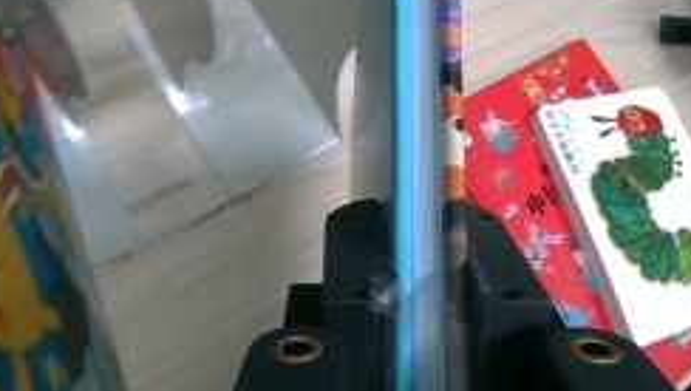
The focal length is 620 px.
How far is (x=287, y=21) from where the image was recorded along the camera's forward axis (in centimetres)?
39.8

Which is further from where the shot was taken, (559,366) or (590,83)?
(590,83)

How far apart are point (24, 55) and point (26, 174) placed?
0.296 feet

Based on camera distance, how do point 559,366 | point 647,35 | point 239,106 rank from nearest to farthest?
point 559,366, point 239,106, point 647,35

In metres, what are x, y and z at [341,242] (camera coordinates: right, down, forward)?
(-0.001, 0.007, 0.094)

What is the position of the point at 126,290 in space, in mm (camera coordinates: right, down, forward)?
(-123, 53, 345)

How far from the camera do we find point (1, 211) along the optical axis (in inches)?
9.96

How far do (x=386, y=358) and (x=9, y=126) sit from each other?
0.937 feet

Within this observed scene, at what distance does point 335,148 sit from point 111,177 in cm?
14.1

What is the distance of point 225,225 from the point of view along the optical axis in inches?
14.71

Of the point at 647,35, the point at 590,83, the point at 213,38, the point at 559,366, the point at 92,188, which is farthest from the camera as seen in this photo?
the point at 647,35

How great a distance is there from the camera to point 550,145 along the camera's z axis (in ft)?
1.438

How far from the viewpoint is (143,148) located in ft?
1.230

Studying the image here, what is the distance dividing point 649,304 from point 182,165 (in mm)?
322

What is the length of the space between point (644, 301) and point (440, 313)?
38.6cm

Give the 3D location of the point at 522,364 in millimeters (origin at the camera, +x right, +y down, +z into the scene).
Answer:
(23, 22, 78)

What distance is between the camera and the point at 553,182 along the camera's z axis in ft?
1.448

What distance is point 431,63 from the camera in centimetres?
9.1

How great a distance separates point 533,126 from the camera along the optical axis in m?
0.451

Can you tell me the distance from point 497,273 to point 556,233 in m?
0.366

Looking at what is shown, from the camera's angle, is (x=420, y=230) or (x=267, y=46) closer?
(x=420, y=230)

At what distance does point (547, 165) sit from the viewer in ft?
1.460

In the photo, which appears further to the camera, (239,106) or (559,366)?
(239,106)
